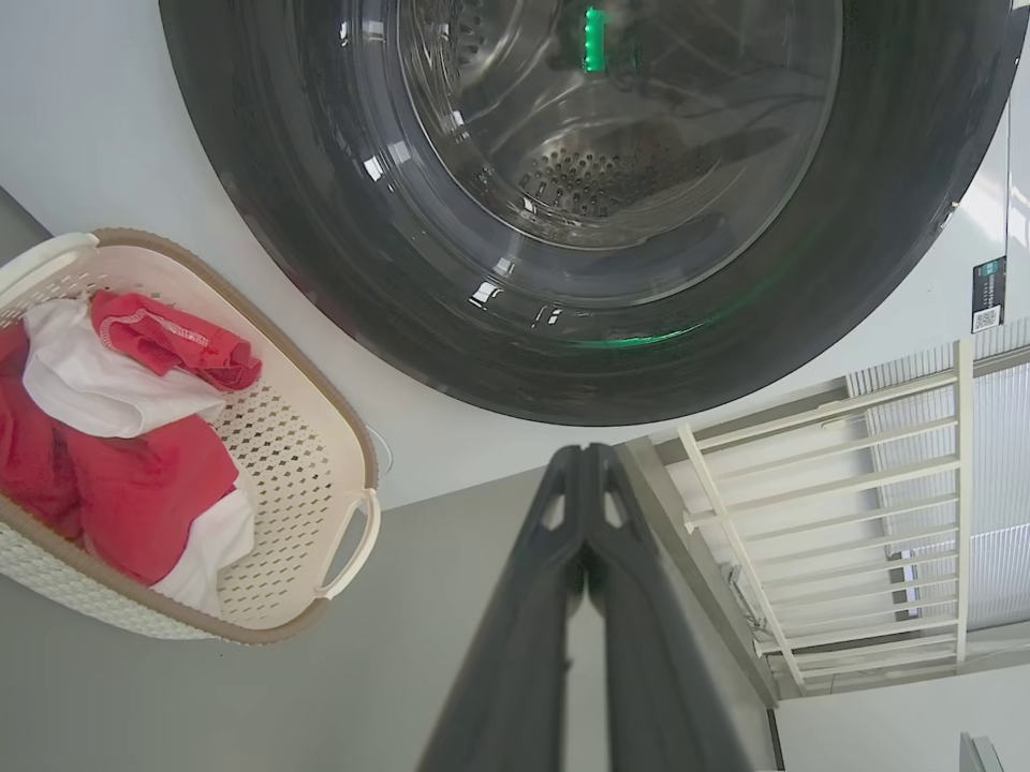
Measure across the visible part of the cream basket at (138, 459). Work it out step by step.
Real size ≈ 24.9 cm
Opposite edges: (36, 591), (256, 309)
Apparent size = sqrt((256 - 36)^2 + (591 - 309)^2) = 358 px
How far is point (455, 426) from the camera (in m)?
0.503
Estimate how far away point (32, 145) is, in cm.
40.0
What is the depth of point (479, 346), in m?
0.436
